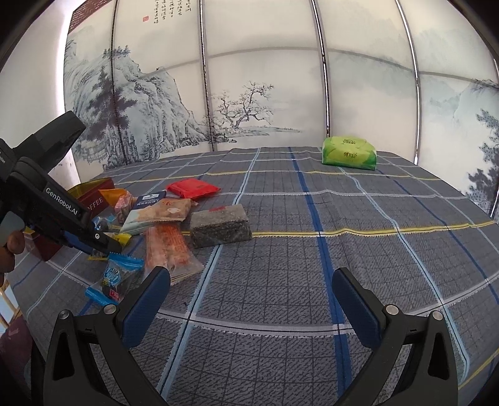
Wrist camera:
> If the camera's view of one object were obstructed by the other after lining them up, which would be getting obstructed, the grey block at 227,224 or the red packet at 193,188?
the red packet
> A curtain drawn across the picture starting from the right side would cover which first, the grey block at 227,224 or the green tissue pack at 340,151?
the green tissue pack
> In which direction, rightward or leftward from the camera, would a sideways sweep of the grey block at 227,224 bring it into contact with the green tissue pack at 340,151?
rightward
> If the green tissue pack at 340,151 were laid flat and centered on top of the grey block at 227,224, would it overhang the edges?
yes
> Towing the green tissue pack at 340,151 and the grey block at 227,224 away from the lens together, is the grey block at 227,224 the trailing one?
yes
